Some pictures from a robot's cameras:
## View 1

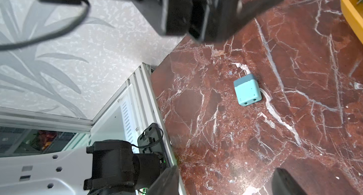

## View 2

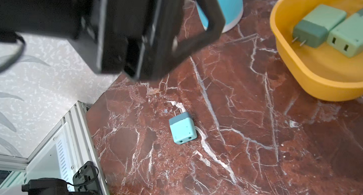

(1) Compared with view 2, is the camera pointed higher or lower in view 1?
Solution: lower
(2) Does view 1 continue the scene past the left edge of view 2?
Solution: yes
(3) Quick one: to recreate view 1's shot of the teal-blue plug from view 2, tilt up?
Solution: no
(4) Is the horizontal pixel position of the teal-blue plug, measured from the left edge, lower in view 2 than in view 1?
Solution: yes
